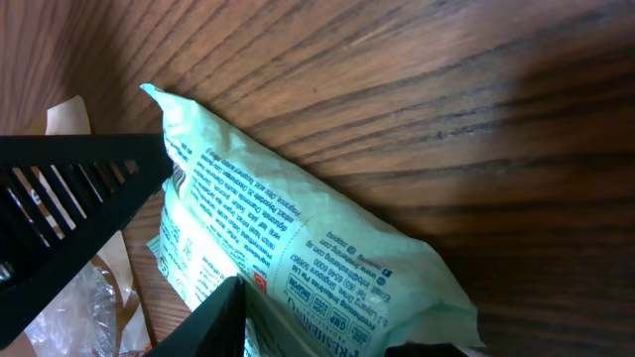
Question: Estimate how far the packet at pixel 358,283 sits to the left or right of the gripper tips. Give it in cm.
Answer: 1.1 cm right

